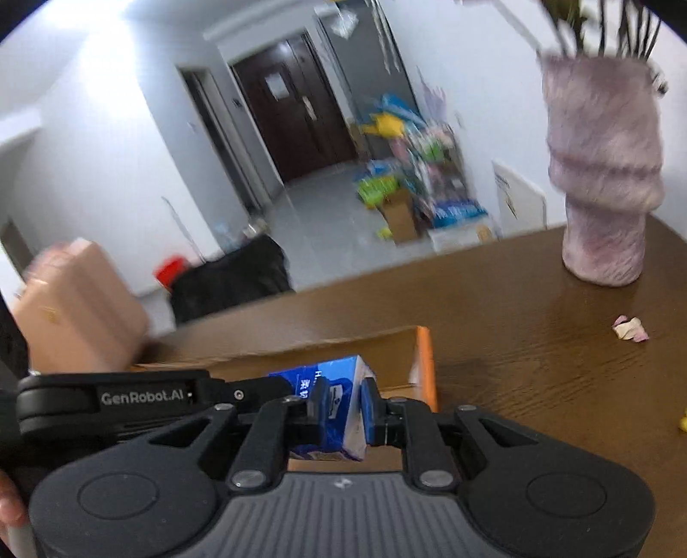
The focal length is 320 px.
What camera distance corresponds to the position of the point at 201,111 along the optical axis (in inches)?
106.07

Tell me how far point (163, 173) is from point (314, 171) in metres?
2.523

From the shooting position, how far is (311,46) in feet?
10.225

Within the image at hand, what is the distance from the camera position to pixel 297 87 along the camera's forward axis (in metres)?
3.507

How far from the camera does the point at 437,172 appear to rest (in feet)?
5.327

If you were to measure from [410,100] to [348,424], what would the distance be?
9.077 feet

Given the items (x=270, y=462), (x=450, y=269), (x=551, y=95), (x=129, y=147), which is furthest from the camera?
(x=129, y=147)

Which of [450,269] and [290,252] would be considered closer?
[450,269]

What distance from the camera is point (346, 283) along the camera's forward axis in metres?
0.430

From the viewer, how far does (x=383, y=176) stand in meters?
2.366

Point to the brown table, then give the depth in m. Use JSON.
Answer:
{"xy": [515, 322], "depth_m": 0.277}

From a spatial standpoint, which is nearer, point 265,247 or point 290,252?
point 265,247

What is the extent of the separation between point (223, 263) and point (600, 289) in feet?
3.562

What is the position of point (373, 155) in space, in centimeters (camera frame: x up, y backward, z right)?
(137.3, -261.1, 25.5)

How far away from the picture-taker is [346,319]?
372 mm

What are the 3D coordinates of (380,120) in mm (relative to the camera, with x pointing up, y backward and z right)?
(1410, -2075, 261)

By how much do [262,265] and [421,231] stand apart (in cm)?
121.5

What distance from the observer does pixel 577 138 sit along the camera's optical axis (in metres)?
0.188
